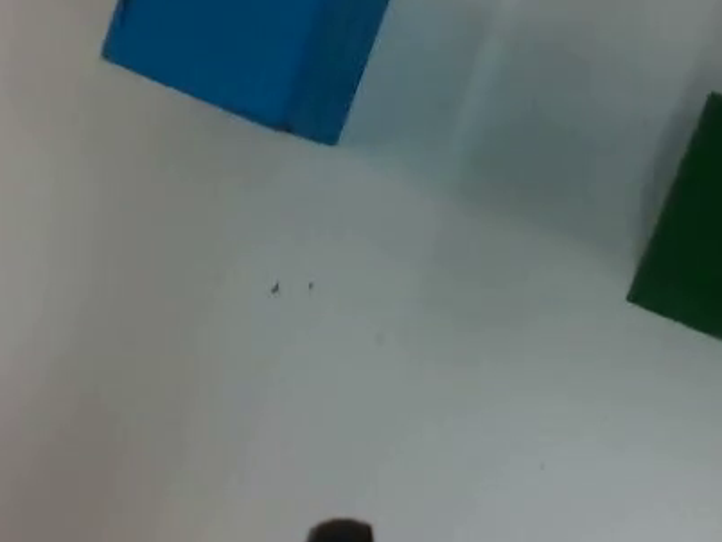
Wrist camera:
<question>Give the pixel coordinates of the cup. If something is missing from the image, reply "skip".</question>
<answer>skip</answer>
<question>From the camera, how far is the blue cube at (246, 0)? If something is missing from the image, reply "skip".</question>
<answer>0.260 m.</answer>
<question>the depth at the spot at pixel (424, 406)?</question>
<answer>0.299 m.</answer>
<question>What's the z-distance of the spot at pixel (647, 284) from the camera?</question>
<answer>0.237 m.</answer>
